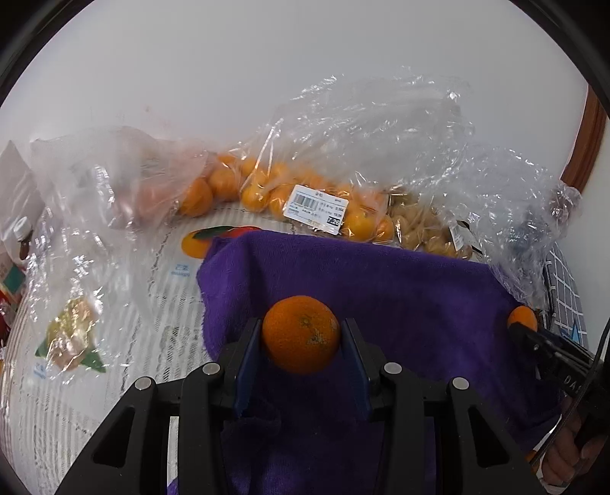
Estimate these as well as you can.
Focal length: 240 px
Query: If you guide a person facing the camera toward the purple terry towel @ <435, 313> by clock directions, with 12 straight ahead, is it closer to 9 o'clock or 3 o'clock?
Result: 9 o'clock
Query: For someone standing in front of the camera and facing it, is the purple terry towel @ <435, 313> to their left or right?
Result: left
